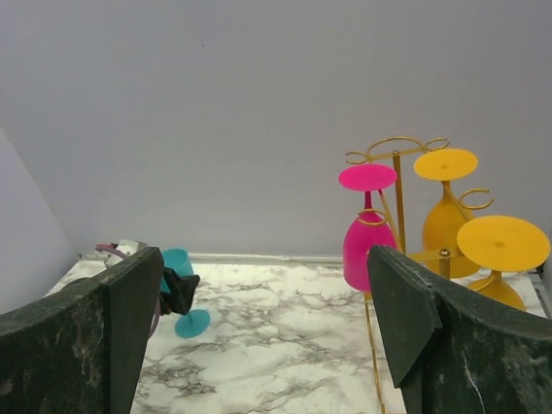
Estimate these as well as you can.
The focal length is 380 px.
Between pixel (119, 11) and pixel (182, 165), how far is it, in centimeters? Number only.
32.3
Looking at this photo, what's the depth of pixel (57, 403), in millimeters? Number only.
79
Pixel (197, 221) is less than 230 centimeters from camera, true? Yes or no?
yes
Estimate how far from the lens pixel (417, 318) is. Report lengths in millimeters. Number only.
99
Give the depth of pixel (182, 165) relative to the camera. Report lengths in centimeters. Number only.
86.4
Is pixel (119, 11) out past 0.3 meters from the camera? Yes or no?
yes
